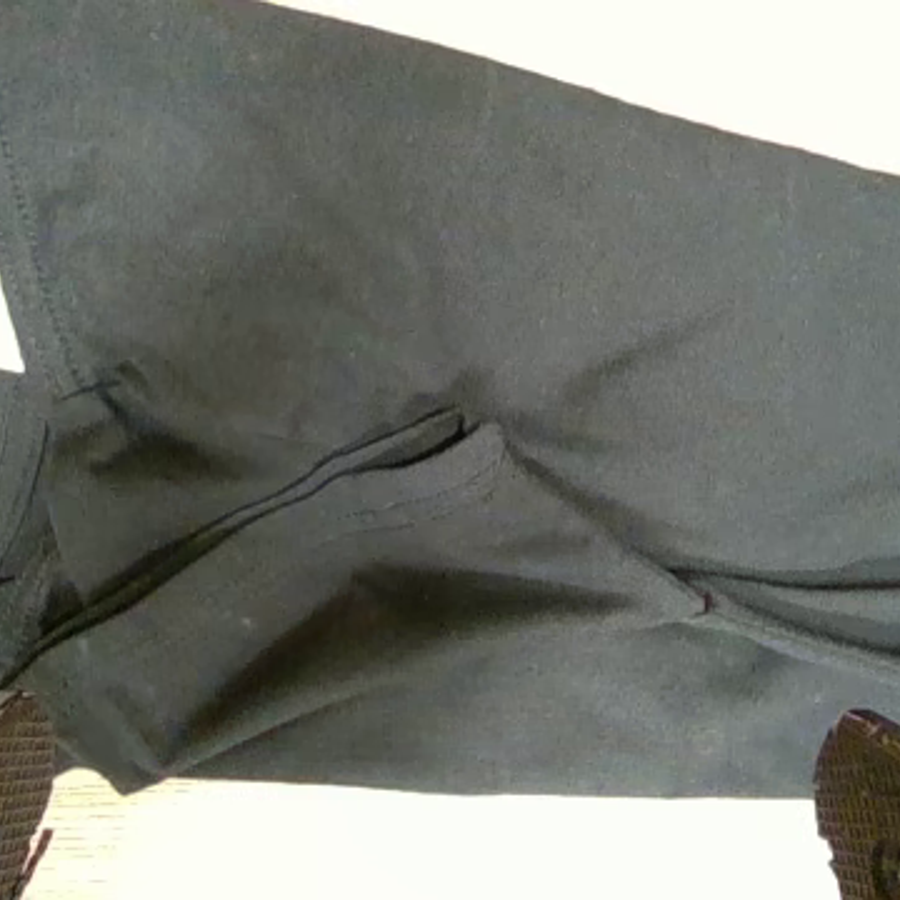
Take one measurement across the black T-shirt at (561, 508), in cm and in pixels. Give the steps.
Actual size: about 21.6 cm
Opposite edges: (557, 792), (567, 87)
Size in pixels = sqrt((567 - 557)^2 + (792 - 87)^2) = 705 px
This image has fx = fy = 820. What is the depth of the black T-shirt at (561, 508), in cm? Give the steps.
Distance = focal length * actual size / size in pixels = 820 * 21.6 / 705 = 25.1 cm
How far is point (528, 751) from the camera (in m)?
0.260
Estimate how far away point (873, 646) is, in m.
0.261
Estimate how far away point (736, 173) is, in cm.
23.4
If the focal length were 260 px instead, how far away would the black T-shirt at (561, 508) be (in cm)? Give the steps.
Distance = focal length * actual size / size in pixels = 260 * 21.6 / 705 = 8.0 cm
